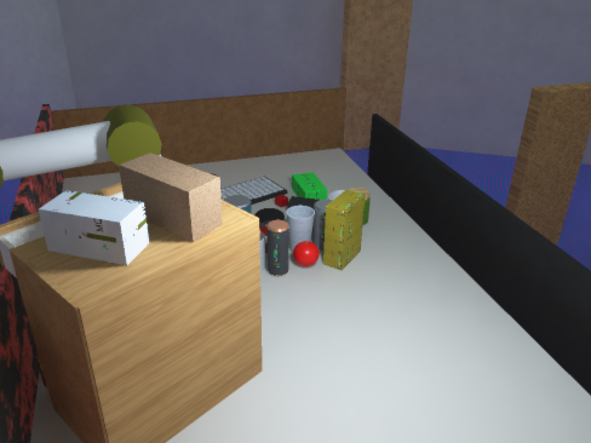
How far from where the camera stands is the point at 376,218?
1613 mm

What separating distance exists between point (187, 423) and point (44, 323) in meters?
0.30

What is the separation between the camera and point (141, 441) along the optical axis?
0.88 m

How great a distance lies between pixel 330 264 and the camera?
1389 mm

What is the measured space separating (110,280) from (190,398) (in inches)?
11.69

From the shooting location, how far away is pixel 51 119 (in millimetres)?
1713

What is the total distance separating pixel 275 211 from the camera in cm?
157.0

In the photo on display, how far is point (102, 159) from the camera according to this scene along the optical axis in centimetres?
109.4

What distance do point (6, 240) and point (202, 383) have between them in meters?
0.40

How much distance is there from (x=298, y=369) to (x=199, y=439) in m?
0.24

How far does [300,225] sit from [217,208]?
537 millimetres

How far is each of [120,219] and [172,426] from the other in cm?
38.9

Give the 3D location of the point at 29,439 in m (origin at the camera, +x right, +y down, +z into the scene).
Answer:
(-0.446, 0.367, 0.925)

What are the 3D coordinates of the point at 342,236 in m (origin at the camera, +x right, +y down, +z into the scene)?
(0.113, 0.036, 1.331)

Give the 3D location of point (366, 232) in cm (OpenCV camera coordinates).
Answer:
(19.9, 3.2, 154.0)

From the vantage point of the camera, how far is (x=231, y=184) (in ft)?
5.90

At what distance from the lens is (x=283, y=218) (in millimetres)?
1549

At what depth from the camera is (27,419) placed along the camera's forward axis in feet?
3.04
